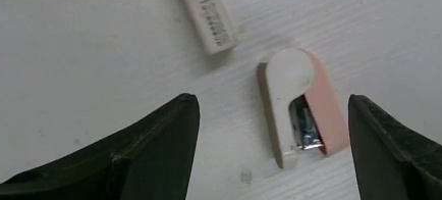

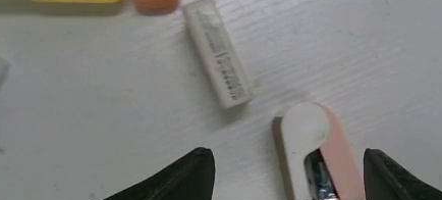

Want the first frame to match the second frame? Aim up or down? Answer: up
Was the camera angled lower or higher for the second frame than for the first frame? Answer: higher
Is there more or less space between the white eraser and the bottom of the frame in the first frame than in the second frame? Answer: more
